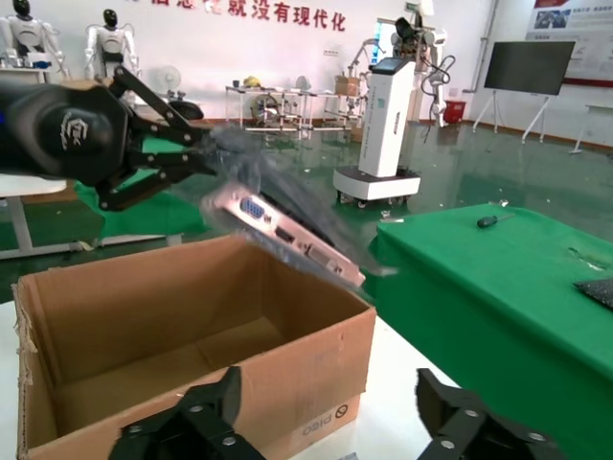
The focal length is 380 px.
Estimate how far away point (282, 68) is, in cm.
563.4
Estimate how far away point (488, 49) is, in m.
7.00
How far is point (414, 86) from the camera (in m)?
3.10
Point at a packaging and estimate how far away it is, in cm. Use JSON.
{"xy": [122, 333], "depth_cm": 49.0}
